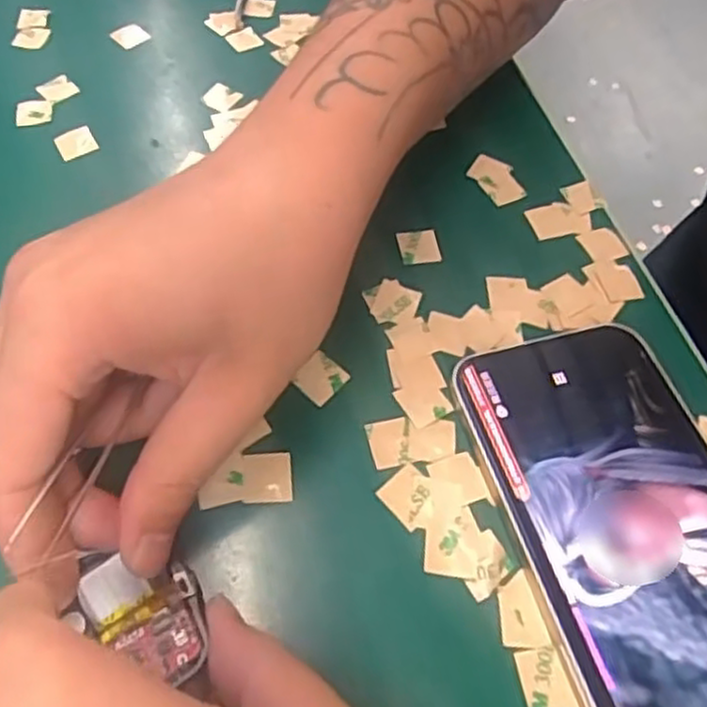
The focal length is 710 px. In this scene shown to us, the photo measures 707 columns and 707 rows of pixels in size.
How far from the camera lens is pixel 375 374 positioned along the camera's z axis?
0.825 ft

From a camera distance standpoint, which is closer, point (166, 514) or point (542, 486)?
point (166, 514)

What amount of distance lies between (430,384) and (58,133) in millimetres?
192

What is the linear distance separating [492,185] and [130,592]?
202 mm

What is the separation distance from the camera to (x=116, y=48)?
0.325 metres

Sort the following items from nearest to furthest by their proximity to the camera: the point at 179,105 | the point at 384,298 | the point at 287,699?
the point at 287,699 < the point at 384,298 < the point at 179,105

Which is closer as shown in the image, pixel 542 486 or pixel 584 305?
pixel 542 486

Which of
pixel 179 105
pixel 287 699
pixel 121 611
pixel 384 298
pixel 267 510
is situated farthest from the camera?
pixel 179 105

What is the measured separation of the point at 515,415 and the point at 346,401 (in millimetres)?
55

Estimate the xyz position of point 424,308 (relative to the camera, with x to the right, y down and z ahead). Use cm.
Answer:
(2.5, -1.8, 26.5)

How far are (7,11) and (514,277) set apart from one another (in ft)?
0.936

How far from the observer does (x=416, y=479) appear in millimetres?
234

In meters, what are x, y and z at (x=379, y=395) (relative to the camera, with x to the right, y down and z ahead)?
(0.008, 0.012, 0.248)

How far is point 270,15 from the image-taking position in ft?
1.134

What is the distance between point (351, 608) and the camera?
0.716ft

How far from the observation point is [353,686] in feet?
0.692

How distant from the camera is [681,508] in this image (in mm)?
231

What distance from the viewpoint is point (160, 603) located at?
20.4cm

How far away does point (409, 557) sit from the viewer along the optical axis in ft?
0.736

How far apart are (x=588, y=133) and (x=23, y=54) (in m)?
1.234

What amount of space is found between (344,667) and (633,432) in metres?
0.113

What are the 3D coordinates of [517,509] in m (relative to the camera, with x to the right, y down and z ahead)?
(0.047, 0.043, 0.227)
